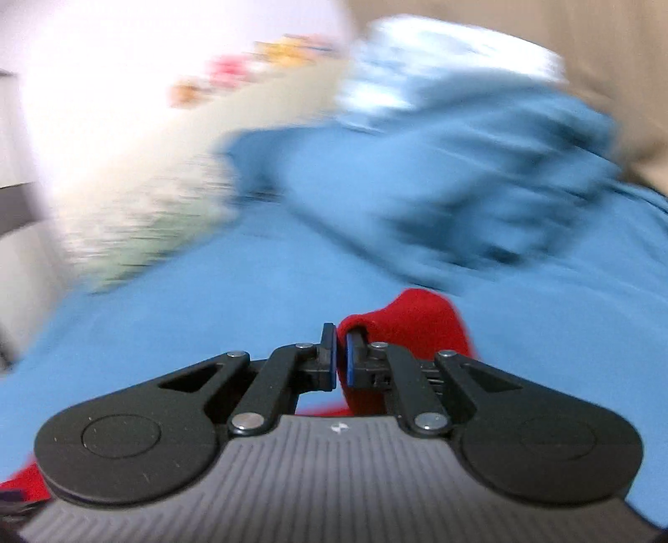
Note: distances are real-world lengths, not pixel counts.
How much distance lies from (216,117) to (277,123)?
0.986 ft

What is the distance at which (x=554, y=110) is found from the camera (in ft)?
1.095

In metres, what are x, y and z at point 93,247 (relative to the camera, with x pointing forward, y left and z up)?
(1.220, 1.233, 0.099)

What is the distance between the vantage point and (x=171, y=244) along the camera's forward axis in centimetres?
100.6

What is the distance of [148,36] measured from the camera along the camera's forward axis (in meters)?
1.066

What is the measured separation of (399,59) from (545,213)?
357mm

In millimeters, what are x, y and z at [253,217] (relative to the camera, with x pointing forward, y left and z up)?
(1141, 316, 188)

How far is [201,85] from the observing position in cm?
124.5

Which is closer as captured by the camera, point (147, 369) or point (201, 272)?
point (147, 369)

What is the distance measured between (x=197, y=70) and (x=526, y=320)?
1665 millimetres

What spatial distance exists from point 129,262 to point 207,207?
0.373 meters

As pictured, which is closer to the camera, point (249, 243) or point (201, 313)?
point (201, 313)

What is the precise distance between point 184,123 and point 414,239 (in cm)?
134.3

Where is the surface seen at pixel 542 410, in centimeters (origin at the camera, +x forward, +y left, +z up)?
(5.5, -4.7, -3.3)

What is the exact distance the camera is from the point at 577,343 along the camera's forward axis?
0.705ft

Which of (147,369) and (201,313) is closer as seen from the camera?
(147,369)

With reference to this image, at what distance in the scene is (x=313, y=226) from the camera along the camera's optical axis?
0.776m

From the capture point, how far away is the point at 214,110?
125.4 cm

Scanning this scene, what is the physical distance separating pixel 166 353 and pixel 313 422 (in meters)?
0.543

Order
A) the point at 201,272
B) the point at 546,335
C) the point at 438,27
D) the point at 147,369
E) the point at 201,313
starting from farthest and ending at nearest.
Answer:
the point at 201,272, the point at 201,313, the point at 147,369, the point at 438,27, the point at 546,335

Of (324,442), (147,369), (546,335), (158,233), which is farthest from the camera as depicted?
(158,233)

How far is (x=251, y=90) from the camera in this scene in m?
1.277

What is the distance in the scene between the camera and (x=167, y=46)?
1127 mm
